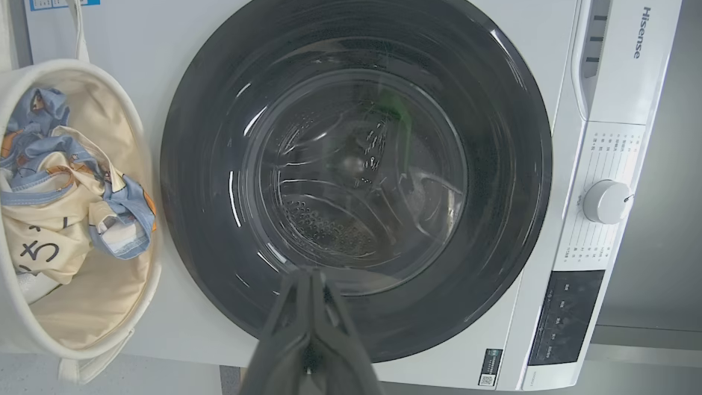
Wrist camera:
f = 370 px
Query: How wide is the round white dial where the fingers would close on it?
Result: 5 cm
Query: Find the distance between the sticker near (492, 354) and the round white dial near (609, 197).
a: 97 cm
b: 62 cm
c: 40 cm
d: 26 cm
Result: d
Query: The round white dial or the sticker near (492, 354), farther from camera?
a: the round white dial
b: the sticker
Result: b
